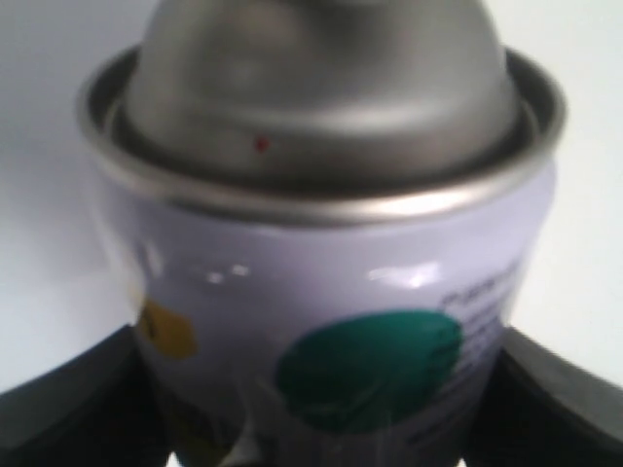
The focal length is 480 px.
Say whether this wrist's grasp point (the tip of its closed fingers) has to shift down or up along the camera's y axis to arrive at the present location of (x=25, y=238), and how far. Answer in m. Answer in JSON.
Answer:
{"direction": "up", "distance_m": 0.026}

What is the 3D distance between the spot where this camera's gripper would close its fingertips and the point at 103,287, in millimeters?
80

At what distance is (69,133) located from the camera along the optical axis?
147mm

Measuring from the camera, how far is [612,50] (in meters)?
0.24

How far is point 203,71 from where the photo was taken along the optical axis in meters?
0.16

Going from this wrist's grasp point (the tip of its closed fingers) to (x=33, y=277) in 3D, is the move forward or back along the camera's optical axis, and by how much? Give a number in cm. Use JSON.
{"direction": "forward", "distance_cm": 3.0}

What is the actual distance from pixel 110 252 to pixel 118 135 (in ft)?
0.12

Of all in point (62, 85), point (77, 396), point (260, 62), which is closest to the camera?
point (77, 396)

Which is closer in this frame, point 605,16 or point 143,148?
point 143,148

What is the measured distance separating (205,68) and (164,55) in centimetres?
1.3

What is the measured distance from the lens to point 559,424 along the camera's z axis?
61 mm

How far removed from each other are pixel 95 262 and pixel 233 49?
84 millimetres

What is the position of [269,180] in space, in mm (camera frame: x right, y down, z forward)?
(-14, -12, 166)

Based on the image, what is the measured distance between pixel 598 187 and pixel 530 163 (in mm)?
62

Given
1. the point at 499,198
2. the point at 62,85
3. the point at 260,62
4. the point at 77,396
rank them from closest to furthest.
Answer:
the point at 77,396, the point at 62,85, the point at 260,62, the point at 499,198

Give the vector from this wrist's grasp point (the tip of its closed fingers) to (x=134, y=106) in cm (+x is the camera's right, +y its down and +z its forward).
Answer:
(-5.8, -6.8, 3.5)

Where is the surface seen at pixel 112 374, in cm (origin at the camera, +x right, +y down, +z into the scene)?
(-3.1, 2.5, 7.6)

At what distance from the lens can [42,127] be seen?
144 mm

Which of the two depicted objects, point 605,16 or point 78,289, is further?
point 605,16

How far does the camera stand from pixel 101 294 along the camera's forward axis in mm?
159

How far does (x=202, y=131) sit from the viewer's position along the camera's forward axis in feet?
0.53

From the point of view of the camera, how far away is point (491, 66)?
7.98 inches

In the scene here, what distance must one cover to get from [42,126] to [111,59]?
0.094 ft

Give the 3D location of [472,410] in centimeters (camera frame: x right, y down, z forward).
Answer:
(3.0, 3.6, 9.0)

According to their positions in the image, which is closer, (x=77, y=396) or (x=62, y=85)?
(x=77, y=396)

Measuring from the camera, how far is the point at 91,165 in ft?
0.49

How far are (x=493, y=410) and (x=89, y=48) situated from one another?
14.3cm
